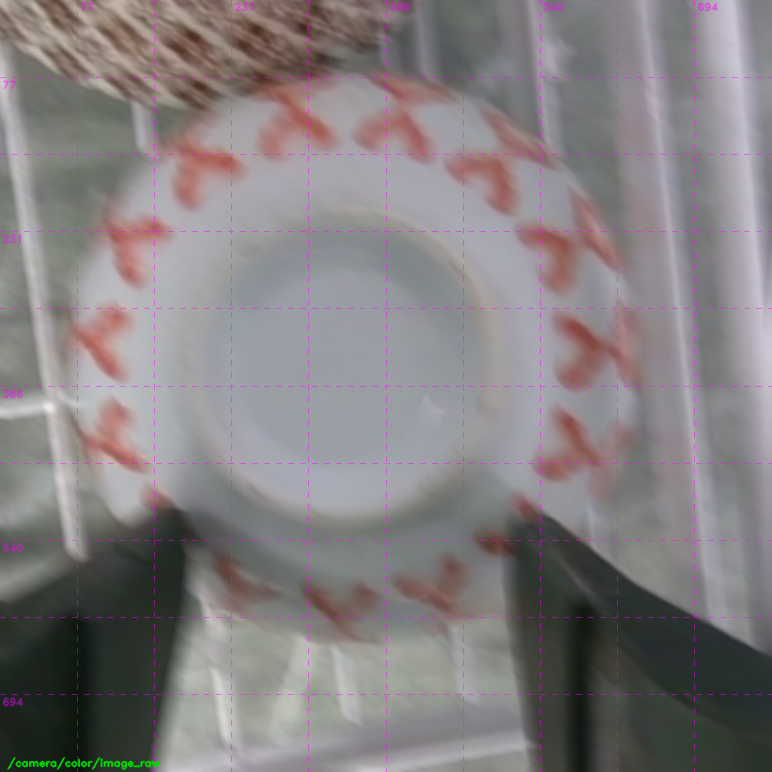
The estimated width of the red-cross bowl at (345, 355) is 10 cm.
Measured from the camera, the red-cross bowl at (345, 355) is 14 cm away.
